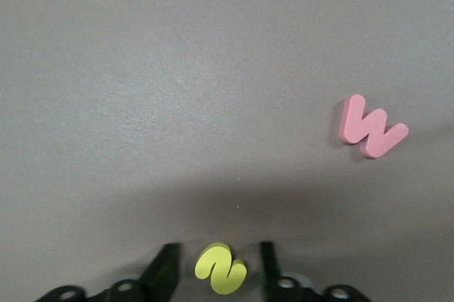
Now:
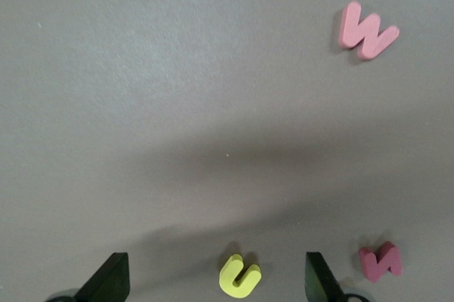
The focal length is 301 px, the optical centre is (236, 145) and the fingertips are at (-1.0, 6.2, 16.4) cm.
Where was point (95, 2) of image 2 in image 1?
[67, 74]
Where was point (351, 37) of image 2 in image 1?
[354, 132]
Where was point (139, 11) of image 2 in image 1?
[115, 87]
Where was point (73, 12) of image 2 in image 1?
[40, 83]
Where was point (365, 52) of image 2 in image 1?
[369, 150]
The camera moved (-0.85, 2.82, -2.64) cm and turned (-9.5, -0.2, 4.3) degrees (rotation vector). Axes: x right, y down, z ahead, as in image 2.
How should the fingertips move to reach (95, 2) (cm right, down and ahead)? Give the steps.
Match in image 1: (67, 74)
Lens distortion: small
Without the rotation = (67, 74) rotated by (9.5, 0.2, -4.3) degrees = (53, 33)
Shift in x = 53 - 95 = -42 px
Pixels from centre = 53 - 236 = -183 px
Depth = (focal length * move right - pixels from centre * move ahead) / shift = (301 * (-0.85) - (-183) * (-2.64)) / (-42) = (-255.85 - 483.12) / (-42) = -738.97 / (-42) = 17.6 cm
Right of the camera: about -8.4 cm
Down from the camera: about -8.5 cm
Offset = (right, down, depth) - fingertips = (-8.4, -8.5, 17.6) - (-1.0, 6.2, 16.4) = (-7.4, -14.7, 1.2) cm
Between the fingers? no
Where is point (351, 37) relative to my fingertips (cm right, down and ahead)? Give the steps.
Match in image 1: (354, 132)
Lens distortion: small
Without the rotation = (354, 132) rotated by (9.5, 0.2, -4.3) degrees = (355, 72)
Shift in y = 72 - 37 = 35 px
Pixels from centre = 72 - 145 = -73 px
Depth = (focal length * move down - pixels from centre * move ahead) / shift = (301 * 2.82 - (-73) * (-2.64)) / 35 = (848.82 - 192.72) / 35 = 656.1 / 35 = 18.7 cm
Right of the camera = (x - centre x) * depth / focal length = (351 - 236) * 18.7 / 301 = 7.1 cm
Down from the camera = (y - centre y) * depth / focal length = (37 - 145) * 18.7 / 301 = -6.7 cm
Offset = (right, down, depth) - fingertips = (7.1, -6.7, 18.7) - (-1.0, 6.2, 16.4) = (8.1, -12.9, 2.3) cm
Between the fingers? no
